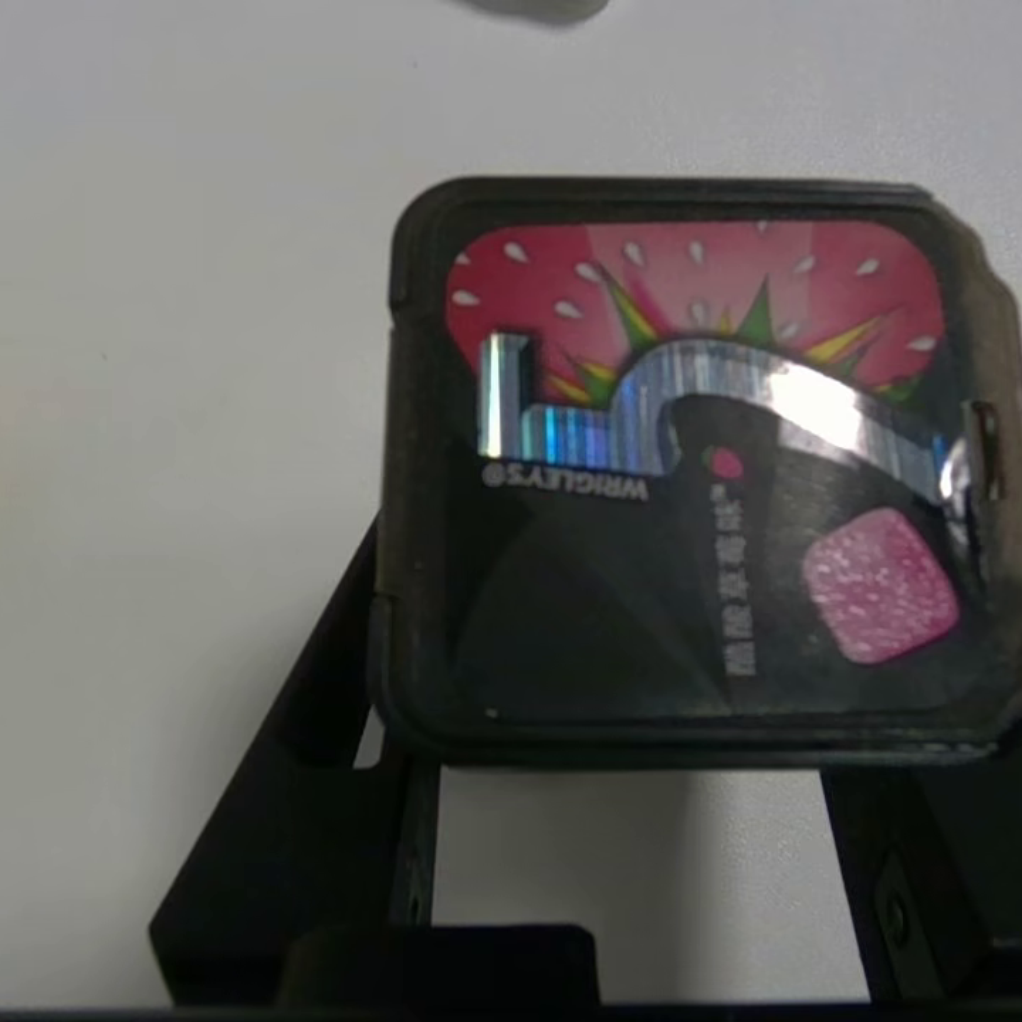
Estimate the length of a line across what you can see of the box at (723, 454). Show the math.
True span: about 5.3 cm
Endpoints: (723, 179), (723, 767)
Span in pixels = 767 - 179 = 588 px
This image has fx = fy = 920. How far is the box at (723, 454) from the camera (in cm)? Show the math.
Depth = focal length * true span / span in pixels = 920 * 5.3 / 588 = 8.3 cm
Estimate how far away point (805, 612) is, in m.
0.075
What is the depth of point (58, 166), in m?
0.165
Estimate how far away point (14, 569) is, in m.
0.145
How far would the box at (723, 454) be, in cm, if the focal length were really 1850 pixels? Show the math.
Depth = focal length * true span / span in pixels = 1850 * 5.3 / 588 = 16.7 cm
